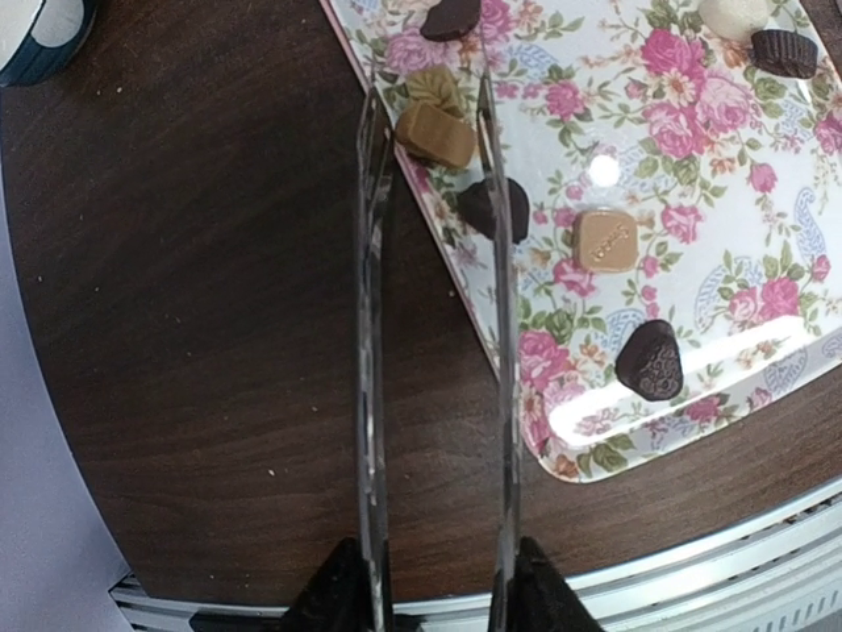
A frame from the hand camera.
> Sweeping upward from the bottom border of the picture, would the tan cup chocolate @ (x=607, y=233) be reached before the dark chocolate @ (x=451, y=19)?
yes
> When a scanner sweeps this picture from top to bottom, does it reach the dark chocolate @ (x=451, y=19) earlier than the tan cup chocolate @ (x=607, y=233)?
yes
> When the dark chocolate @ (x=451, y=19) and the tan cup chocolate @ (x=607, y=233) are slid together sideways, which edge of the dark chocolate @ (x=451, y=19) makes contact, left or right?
right
